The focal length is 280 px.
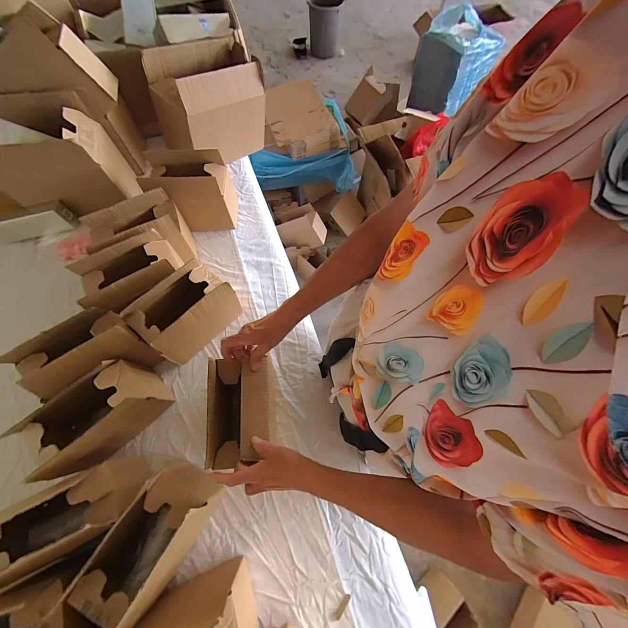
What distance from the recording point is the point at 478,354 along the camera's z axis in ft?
0.568

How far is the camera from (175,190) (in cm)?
62.8

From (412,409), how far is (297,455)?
21.0 centimetres

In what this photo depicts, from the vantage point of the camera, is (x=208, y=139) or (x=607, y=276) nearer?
(x=607, y=276)

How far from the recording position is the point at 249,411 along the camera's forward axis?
469mm

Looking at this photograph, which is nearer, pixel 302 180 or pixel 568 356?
pixel 568 356

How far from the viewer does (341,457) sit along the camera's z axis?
56.2 centimetres

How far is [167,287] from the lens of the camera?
51.9 centimetres

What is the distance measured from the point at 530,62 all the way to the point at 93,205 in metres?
0.885

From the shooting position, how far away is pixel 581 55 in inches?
5.44

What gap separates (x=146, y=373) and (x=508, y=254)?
1.988 ft

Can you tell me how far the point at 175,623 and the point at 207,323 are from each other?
446mm

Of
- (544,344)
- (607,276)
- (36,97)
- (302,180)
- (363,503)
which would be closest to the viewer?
(607,276)

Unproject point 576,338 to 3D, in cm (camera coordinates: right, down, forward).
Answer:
(13.2, 1.2, 13.8)

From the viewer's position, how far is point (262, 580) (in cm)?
48.1

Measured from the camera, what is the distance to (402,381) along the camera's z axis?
259mm

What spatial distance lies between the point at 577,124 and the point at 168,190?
2.277ft

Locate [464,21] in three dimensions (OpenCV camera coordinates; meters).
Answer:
(0.889, -1.726, 1.625)

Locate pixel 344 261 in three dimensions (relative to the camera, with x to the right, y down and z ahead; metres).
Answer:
(0.045, -0.077, 0.402)

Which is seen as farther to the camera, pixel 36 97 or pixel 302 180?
pixel 302 180

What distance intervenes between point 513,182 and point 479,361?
0.380 feet

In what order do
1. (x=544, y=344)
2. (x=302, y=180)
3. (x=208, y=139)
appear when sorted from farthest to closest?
(x=302, y=180) → (x=208, y=139) → (x=544, y=344)

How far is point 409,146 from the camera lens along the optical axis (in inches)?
53.09
